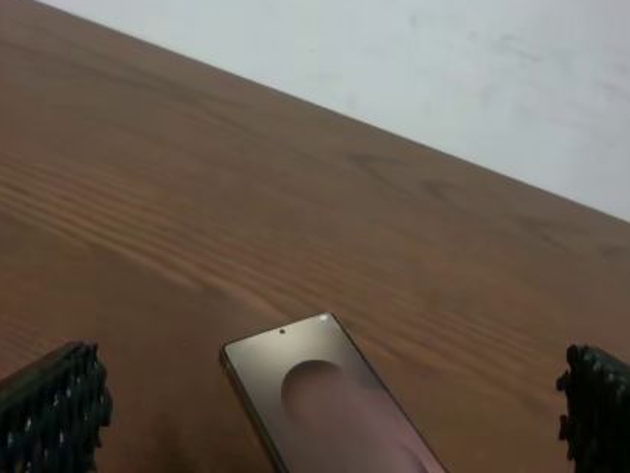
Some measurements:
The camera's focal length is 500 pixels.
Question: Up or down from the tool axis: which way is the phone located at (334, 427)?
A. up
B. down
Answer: B.

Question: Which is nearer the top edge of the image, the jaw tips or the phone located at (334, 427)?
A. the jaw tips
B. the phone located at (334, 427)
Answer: A.

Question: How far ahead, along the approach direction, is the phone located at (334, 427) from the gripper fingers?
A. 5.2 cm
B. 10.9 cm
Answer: B.

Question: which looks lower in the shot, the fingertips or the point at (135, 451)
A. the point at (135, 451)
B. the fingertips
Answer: A.

